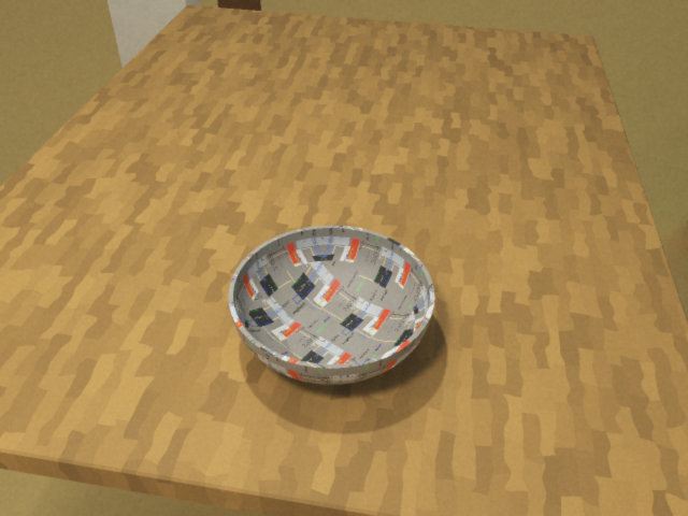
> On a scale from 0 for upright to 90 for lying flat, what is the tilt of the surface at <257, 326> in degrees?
around 47 deg
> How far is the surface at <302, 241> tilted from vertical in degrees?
around 10 deg
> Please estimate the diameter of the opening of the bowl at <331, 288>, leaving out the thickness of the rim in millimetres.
around 166 millimetres
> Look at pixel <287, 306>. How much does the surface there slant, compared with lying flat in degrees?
around 31 deg
